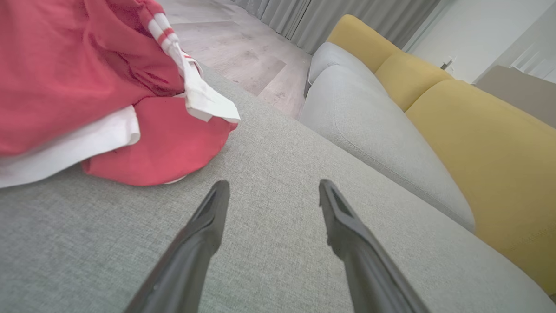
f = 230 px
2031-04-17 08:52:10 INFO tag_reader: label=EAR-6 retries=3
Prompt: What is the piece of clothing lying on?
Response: A grey sofa seat

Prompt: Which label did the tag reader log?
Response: EAR-6

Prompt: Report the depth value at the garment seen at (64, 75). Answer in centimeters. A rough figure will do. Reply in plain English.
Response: The garment seen at (64, 75) lies at roughly 13 cm from the camera.

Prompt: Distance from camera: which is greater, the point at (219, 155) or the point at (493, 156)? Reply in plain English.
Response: Between the point at (219, 155) and the point at (493, 156), the one lying at greater depth is the point at (493, 156).

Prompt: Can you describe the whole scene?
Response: A red and white garment lies bunched up on a grey fabric surface, with two dark gripper fingers reaching in from the bottom. Grey and yellow cushions run along the right side. Behind them are a pale wood-look floor, a grey curtain and a light wall.

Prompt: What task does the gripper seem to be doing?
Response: It seems to be getting ready to pick up or handle a piece of clothing.

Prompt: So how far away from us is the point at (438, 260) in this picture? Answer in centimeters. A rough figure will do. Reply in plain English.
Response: The distance from the camera to the point at (438, 260) is 27 cm.

